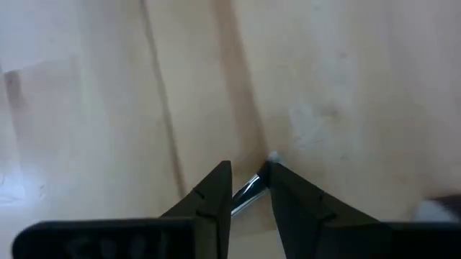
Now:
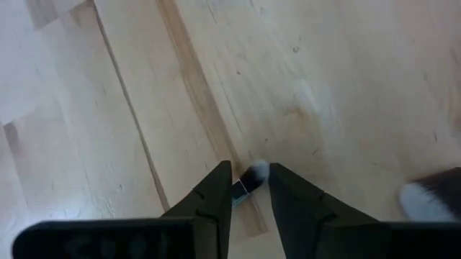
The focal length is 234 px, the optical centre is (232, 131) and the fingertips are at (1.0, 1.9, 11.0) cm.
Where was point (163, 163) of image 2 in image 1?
[187, 146]
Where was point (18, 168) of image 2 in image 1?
[16, 125]
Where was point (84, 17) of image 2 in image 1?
out of view
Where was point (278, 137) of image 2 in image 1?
[310, 136]
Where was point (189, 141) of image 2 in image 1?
[220, 128]
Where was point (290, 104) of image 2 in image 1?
[327, 107]
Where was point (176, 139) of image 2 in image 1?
[206, 124]
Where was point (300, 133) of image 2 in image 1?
[332, 135]
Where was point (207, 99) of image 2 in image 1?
[245, 89]
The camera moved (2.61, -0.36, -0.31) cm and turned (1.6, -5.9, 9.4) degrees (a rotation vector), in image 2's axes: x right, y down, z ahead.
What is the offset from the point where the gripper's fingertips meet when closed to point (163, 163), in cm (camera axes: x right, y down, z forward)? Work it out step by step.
Same point in image 1: (187, 146)
Lens distortion: small
Without the rotation = (187, 146) rotated by (-1.6, 5.9, -9.4) degrees = (215, 157)
Disparity in x = 215 - 163 = 52 px
Pixels from centre = 215 - 232 = -17 px
Depth = (focal length * move right - pixels from centre * move ahead) / disparity = (234 * 2.61 - (-17) * (-0.31)) / 52 = (610.74 - 5.27) / 52 = 605.47 / 52 = 11.6 cm
Right of the camera = (x - centre x) * depth / focal length = (163 - 232) * 11.6 / 234 = -3.4 cm
Down from the camera = (y - centre y) * depth / focal length = (163 - 131) * 11.6 / 234 = 1.6 cm
From the fingertips = (right, down, depth) - fingertips = (-3.4, 1.6, 11.6) - (1.0, 1.9, 11.0) = (-4.4, -0.3, 0.6) cm
Would closing now pinch that exact spot? maybe
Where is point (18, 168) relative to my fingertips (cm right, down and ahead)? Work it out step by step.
Same point in image 1: (16, 125)
Lens distortion: small
Without the rotation = (16, 125) rotated by (-1.6, 5.9, -9.4) degrees = (59, 162)
Disparity in x = 59 - 18 = 41 px
Pixels from centre = 59 - 232 = -173 px
Depth = (focal length * move right - pixels from centre * move ahead) / disparity = (234 * 2.61 - (-173) * (-0.31)) / 41 = (610.74 - 53.63) / 41 = 557.11 / 41 = 13.6 cm
Right of the camera: about -12.6 cm
Down from the camera: about 2.2 cm
From the fingertips = (right, down, depth) - fingertips = (-12.6, 2.2, 13.6) - (1.0, 1.9, 11.0) = (-13.6, 0.3, 2.6) cm
Would closing now pinch that exact spot? no
